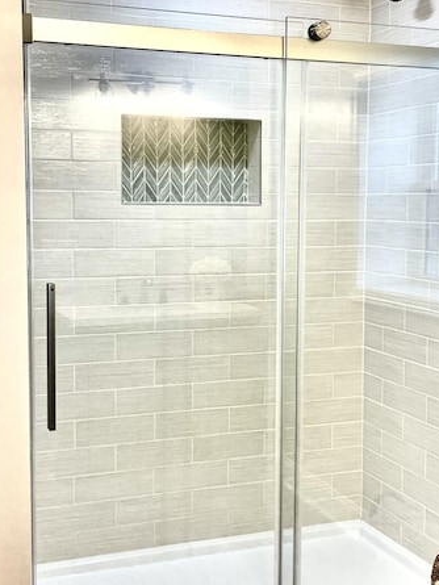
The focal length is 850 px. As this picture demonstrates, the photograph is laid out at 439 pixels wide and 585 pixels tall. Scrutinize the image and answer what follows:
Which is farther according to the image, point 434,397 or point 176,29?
point 434,397

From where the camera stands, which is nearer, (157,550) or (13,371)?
(13,371)

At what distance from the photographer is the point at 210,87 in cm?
246

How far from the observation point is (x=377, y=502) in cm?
281

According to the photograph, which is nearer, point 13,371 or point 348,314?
point 13,371

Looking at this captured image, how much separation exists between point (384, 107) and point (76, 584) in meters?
1.75

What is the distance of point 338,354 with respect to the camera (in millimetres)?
2705

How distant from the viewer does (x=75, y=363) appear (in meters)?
2.49

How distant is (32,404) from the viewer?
233 cm

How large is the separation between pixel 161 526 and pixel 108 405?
1.44 ft

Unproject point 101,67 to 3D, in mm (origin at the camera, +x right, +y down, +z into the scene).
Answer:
(-327, -624, 2346)

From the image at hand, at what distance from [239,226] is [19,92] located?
0.79 metres

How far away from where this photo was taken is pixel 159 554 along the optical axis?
8.90 feet

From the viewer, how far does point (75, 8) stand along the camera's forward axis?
2.25 meters

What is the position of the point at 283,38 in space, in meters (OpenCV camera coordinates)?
(0.19, -0.74, 2.46)

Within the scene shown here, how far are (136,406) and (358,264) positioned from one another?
824mm

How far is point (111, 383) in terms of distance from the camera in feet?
8.44

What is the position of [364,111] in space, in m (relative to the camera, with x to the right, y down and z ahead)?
(0.44, -0.56, 2.59)

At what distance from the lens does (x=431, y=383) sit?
2.82 metres

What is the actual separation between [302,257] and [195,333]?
16.0 inches

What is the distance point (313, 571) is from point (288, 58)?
1.59 meters
